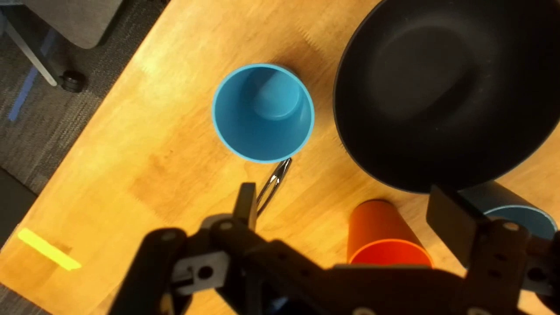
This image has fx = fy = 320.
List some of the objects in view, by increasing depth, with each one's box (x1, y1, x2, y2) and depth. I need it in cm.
- dark blue cup: [459, 181, 558, 239], 26.9 cm
- orange cup: [347, 200, 433, 268], 28.6 cm
- black bowl: [334, 0, 560, 192], 29.7 cm
- light blue cup: [212, 63, 315, 163], 32.5 cm
- silver metal utensil: [256, 158, 292, 217], 35.7 cm
- yellow tape strip: [18, 228, 81, 271], 42.9 cm
- gray office chair: [0, 0, 85, 92], 95.1 cm
- blue tape strip: [8, 28, 56, 122], 105.8 cm

